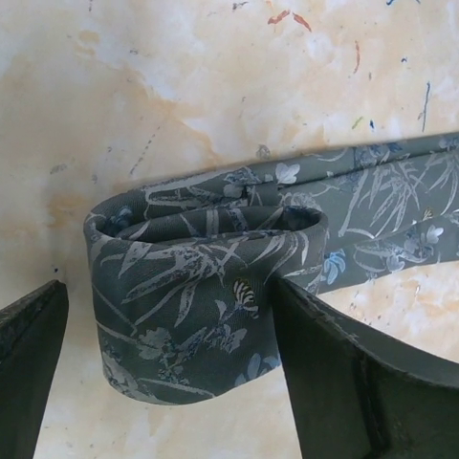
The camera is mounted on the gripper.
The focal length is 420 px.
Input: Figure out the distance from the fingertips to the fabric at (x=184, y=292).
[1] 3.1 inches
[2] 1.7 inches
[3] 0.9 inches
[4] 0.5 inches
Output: 3
